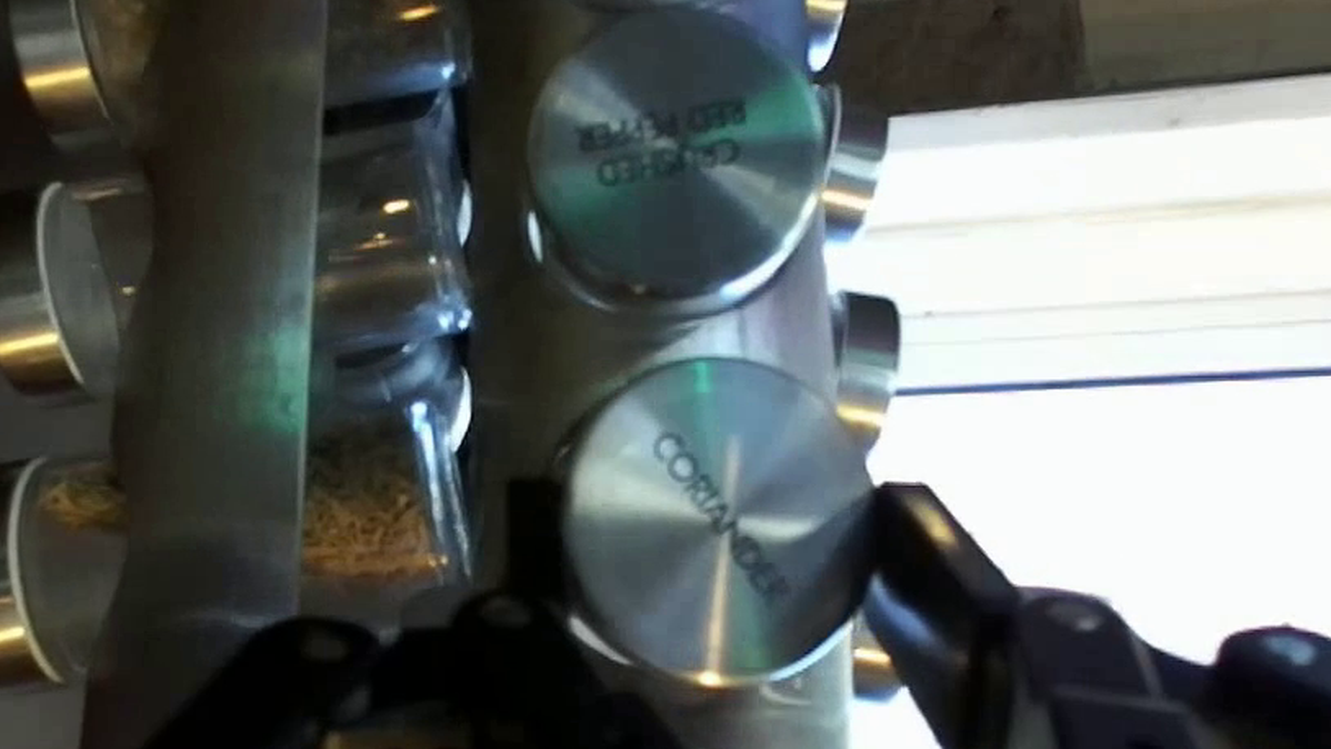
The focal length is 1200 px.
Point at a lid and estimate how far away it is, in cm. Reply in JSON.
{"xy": [720, 478], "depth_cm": 15.5}
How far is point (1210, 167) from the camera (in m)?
0.398
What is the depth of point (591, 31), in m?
0.184
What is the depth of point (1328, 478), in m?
0.444
